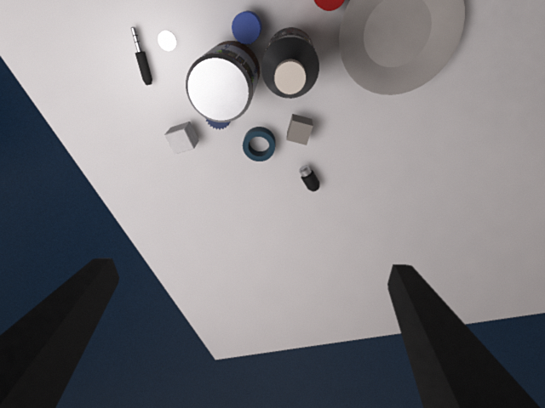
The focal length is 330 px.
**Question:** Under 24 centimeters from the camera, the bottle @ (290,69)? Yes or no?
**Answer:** No.

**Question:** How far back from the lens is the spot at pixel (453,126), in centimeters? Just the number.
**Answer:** 47.6

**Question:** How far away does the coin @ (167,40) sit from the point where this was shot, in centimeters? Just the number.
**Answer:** 42.9

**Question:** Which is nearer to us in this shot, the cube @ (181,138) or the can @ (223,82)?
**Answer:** can

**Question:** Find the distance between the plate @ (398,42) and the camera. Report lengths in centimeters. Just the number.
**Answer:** 41.5

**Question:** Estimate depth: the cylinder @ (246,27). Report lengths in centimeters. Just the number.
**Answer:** 39.5

